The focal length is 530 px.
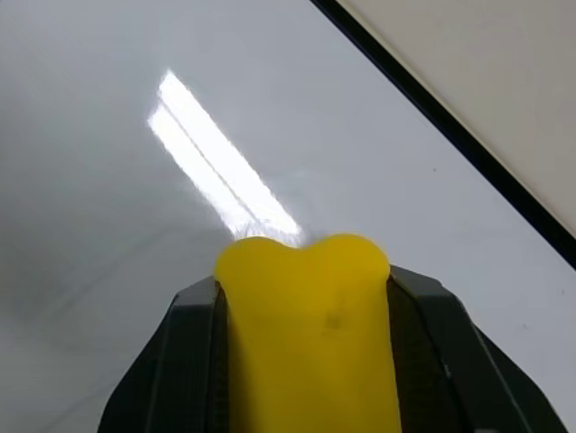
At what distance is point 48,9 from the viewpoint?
0.130 meters

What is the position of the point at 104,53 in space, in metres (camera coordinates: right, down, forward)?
(-0.045, -0.040, 0.128)

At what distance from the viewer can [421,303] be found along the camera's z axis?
0.080 metres

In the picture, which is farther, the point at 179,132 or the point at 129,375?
the point at 179,132

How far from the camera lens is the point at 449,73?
0.425 ft

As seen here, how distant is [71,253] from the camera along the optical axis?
11.6 centimetres

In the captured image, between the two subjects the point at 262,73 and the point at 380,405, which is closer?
the point at 380,405

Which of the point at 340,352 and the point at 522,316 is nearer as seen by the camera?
the point at 340,352

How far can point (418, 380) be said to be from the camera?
7.5 cm

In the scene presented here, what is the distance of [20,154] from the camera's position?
0.396 feet

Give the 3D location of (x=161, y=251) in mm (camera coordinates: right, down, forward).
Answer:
(-29, 8, 117)

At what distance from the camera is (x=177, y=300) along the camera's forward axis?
0.274ft

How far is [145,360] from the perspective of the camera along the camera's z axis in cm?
6.9

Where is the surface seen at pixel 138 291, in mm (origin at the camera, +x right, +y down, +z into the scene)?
(-33, 17, 115)

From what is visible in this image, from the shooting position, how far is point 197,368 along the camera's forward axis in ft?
0.219

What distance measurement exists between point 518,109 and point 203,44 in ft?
0.251

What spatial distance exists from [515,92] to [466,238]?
0.039 metres

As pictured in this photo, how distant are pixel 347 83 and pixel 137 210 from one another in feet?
0.189

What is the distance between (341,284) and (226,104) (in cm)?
5.6

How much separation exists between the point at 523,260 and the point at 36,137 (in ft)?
0.376

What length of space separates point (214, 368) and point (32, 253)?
0.227 feet
